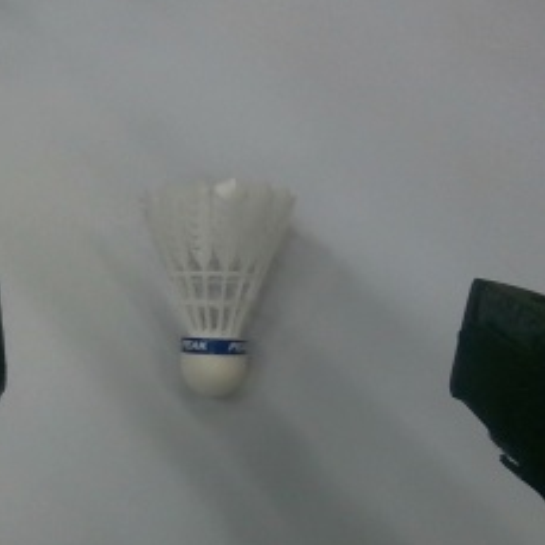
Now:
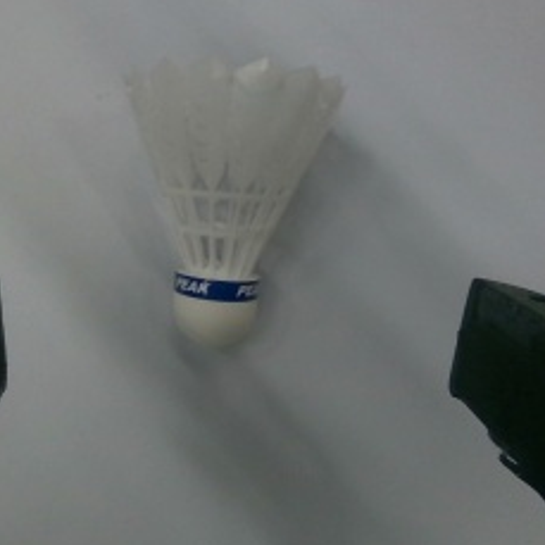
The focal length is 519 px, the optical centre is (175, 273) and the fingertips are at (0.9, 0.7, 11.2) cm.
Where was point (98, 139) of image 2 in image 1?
[118, 245]
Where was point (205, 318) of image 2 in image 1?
[205, 370]
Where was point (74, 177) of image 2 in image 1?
[99, 273]
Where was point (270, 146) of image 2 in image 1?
[243, 236]
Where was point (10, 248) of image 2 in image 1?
[41, 323]
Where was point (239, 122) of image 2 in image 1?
[220, 220]
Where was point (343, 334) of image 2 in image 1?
[321, 386]
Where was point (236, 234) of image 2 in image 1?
[225, 303]
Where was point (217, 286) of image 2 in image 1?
[214, 343]
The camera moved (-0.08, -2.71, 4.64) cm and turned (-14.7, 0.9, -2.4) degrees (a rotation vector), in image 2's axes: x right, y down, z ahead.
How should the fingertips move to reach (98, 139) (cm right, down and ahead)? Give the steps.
In image 1: (118, 245)
Lens distortion: small
Corrected for the turn = (118, 245) rotated by (14.7, -0.9, 2.4) degrees = (111, 104)
Shift in y = 104 − 139 = -35 px
Pixels from centre = 104 − 273 = -169 px
Depth = (focal length × move down − pixels from centre × move ahead) ÷ shift = (519 × (-2.71) − (-169) × 4.64) ÷ (-35) = (-1406.49 − (-784.16)) ÷ (-35) = -622.33 ÷ (-35) = 17.8 cm
Right of the camera = (x − centre x) × depth ÷ focal length = (98 − 175) × 17.8 ÷ 519 = -2.6 cm
Down from the camera = (y − centre y) × depth ÷ focal length = (139 − 273) × 17.8 ÷ 519 = -4.6 cm
Offset = (right, down, depth) − fingertips = (-2.6, -4.6, 17.8) − (0.9, 0.7, 11.2) = (-3.5, -5.3, 6.6) cm
Between the fingers? no
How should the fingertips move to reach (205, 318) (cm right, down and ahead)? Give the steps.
In image 1: (205, 370)
Lens distortion: small
Corrected for the turn = (205, 370) rotated by (14.7, -0.9, 2.4) degrees = (195, 237)
Shift in y = 237 − 318 = -81 px
Pixels from centre = 237 − 273 = -36 px
Depth = (focal length × move down − pixels from centre × move ahead) ÷ shift = (519 × (-2.71) − (-36) × 4.64) ÷ (-81) = (-1406.49 − (-167.04)) ÷ (-81) = -1239.45 ÷ (-81) = 15.3 cm
Right of the camera = (x − centre x) × depth ÷ focal length = (205 − 175) × 15.3 ÷ 519 = 0.9 cm
Down from the camera = (y − centre y) × depth ÷ focal length = (318 − 273) × 15.3 ÷ 519 = 1.3 cm
Offset = (right, down, depth) − fingertips = (0.9, 1.3, 15.3) − (0.9, 0.7, 11.2) = (0.0, 0.6, 4.1) cm
Between the fingers? no
